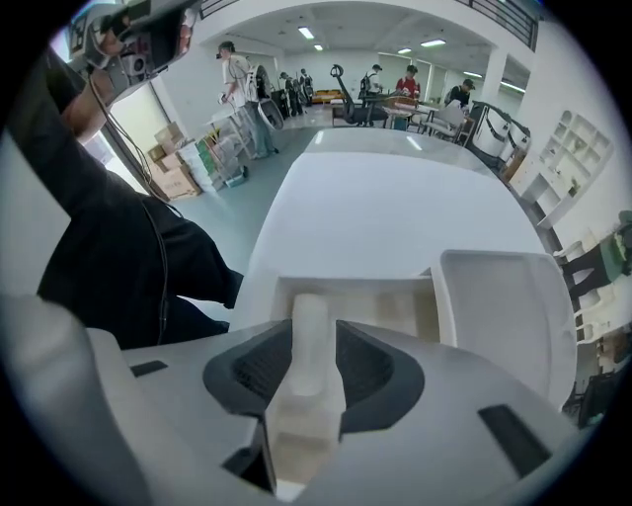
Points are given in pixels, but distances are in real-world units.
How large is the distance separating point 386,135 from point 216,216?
1565mm

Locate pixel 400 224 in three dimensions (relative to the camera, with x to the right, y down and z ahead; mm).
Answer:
(134, -40, 217)

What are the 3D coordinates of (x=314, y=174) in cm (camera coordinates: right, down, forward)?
(-0.3, -16.4, 30.5)

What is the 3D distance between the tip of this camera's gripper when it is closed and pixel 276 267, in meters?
0.112

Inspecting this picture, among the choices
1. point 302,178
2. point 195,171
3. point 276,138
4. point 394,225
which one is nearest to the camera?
point 394,225

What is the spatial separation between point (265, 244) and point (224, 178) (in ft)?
6.112

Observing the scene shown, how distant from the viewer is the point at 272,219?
0.829ft

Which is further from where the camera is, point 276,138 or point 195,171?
point 276,138

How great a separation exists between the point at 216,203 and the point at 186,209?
1.711 feet

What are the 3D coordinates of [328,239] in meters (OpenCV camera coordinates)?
(0.018, -0.015, 0.218)

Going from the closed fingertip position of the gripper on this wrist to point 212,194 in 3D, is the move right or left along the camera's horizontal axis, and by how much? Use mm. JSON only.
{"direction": "left", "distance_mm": 1247}

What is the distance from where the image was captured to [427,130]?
6.152ft

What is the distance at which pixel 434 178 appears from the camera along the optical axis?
274 mm

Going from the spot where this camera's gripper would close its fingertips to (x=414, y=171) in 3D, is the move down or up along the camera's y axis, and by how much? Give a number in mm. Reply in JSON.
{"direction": "up", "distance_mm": 236}

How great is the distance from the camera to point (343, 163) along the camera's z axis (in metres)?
0.316

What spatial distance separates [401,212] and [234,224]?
138.2cm

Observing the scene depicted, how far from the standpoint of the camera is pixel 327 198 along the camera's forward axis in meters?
0.263

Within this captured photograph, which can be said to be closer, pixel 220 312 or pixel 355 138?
pixel 355 138

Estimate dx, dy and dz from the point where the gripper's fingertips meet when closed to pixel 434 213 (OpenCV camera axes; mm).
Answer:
(221, -118, 117)

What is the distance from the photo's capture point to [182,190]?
4.925 feet

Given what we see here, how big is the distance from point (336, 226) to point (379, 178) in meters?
0.160

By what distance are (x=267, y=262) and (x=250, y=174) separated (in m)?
1.914

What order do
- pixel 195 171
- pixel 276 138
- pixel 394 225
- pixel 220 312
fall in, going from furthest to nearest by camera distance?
pixel 276 138, pixel 195 171, pixel 220 312, pixel 394 225

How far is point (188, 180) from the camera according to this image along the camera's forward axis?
1.384 m

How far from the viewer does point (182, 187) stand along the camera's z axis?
1.467 meters

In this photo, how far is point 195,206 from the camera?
149.9cm

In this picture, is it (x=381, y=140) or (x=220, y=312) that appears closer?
(x=381, y=140)
